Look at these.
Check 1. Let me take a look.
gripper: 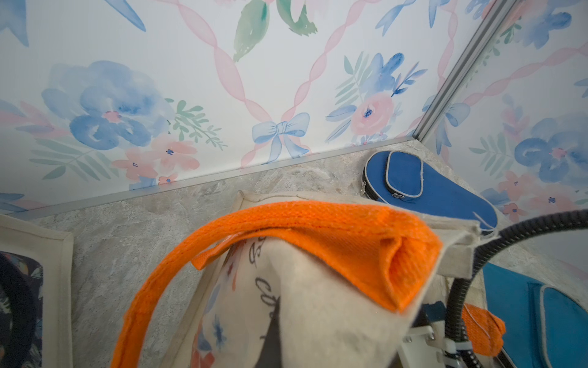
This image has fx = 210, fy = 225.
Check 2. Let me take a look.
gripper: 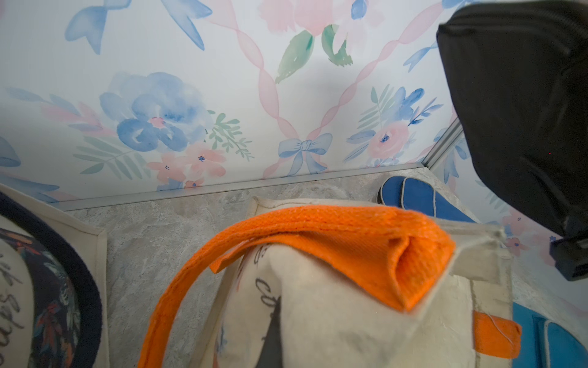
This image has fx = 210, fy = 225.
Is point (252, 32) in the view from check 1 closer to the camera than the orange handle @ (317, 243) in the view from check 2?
No.
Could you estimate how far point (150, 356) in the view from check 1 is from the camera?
260 mm.
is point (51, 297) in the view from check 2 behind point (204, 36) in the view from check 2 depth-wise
No.
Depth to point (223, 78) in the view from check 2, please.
337 mm.
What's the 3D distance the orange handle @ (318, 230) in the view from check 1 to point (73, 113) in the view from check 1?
419 mm.
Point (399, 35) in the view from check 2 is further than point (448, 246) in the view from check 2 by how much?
317 mm.
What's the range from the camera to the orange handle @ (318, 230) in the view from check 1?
87 mm.
